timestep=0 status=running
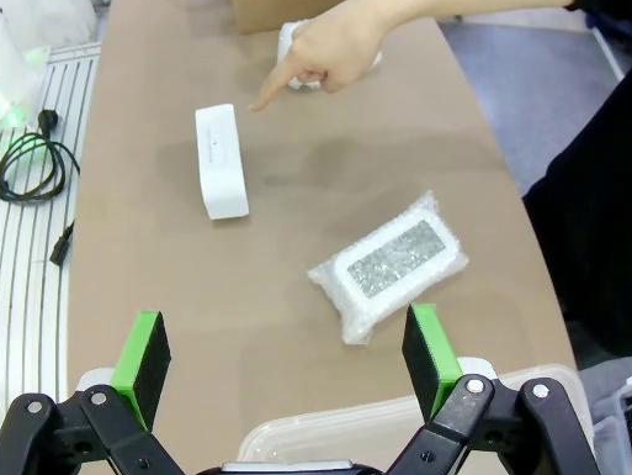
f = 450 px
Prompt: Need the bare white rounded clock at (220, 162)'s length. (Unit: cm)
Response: ~14 cm

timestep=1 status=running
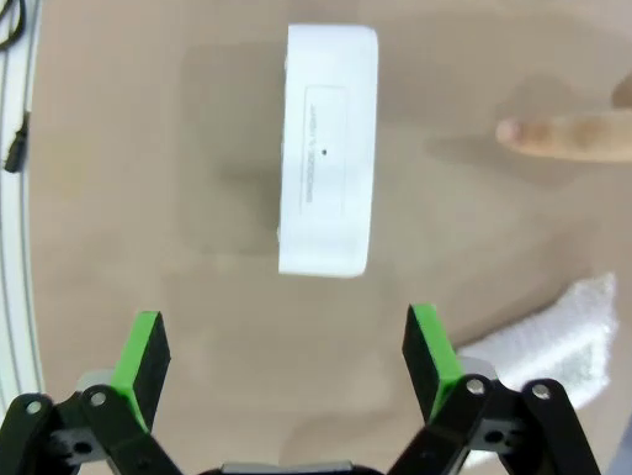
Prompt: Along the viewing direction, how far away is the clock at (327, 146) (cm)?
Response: ~22 cm

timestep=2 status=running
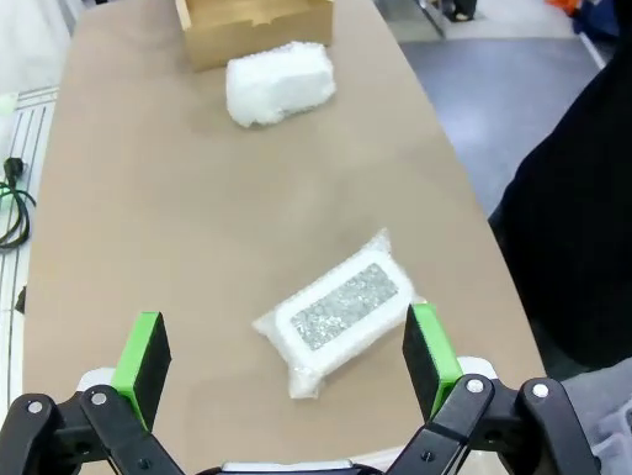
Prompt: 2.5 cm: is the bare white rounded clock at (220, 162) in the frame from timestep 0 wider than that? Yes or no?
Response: yes

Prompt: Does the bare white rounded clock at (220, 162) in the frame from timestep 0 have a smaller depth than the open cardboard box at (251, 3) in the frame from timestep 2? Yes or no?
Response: yes

